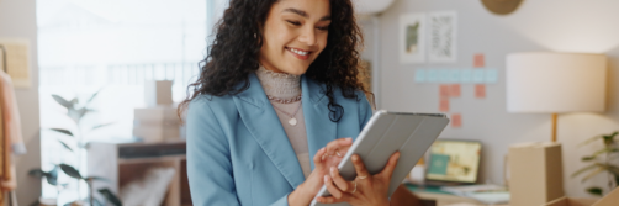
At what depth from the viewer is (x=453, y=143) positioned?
13.9 feet

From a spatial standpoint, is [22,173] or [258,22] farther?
[22,173]

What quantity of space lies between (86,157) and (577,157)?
2.95 m

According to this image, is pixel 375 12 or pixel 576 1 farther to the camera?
pixel 375 12

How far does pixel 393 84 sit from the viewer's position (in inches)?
184

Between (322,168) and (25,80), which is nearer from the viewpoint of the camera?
(322,168)

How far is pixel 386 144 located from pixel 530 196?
208cm

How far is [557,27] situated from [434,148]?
1013 millimetres

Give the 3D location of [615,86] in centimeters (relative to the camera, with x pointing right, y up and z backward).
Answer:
(148, 8, -351)

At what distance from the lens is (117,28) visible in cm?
496

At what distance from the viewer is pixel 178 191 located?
469 cm

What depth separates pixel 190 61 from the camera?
17.3 ft

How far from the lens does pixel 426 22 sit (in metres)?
4.44

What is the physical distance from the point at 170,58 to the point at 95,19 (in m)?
0.58

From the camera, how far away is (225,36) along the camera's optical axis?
4.38ft

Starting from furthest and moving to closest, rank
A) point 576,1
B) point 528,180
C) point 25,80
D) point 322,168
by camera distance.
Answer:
point 25,80 > point 576,1 > point 528,180 > point 322,168

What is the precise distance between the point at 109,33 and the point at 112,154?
91 centimetres

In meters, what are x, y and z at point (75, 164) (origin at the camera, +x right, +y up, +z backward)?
(-1.44, -0.38, -4.59)

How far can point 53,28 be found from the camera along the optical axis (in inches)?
184

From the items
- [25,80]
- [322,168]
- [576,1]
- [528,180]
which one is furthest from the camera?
[25,80]

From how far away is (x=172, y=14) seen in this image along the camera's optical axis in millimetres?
5163

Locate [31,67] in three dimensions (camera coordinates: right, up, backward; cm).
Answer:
(-166, 21, -445)

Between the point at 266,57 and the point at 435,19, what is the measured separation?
3207 millimetres
